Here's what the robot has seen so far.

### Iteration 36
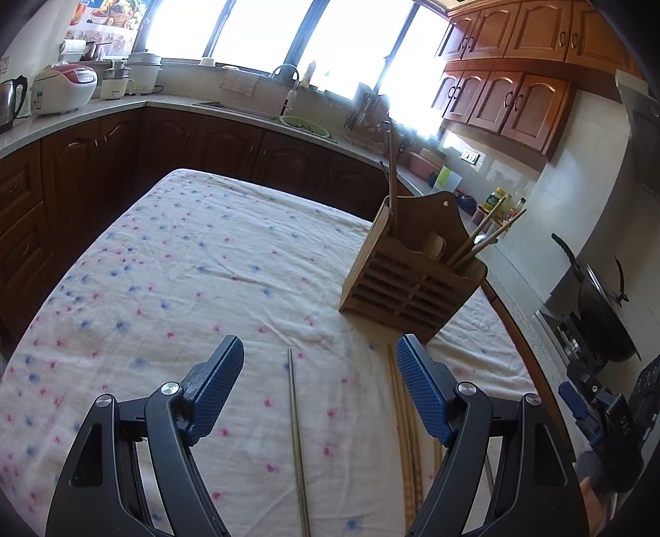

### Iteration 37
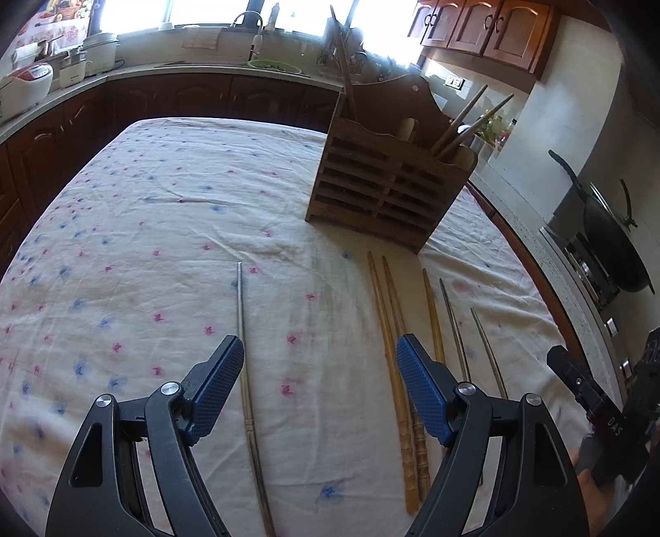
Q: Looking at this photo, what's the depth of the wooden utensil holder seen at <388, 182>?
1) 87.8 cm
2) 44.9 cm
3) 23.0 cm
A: 3) 23.0 cm
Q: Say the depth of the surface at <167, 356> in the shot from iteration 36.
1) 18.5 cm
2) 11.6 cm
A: 1) 18.5 cm
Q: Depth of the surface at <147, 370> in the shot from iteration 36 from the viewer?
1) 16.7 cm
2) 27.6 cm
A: 1) 16.7 cm
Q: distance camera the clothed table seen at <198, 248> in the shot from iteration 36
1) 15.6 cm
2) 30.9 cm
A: 2) 30.9 cm
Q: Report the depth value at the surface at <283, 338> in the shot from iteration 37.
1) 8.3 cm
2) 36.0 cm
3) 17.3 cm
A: 3) 17.3 cm
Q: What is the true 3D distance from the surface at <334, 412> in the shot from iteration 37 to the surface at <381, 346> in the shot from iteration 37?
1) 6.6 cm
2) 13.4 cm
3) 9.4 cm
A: 1) 6.6 cm
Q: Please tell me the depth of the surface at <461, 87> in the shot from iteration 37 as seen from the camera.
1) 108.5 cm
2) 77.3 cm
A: 1) 108.5 cm
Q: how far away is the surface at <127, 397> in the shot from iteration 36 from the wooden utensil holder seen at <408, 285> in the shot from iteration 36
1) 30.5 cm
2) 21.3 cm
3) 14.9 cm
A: 1) 30.5 cm
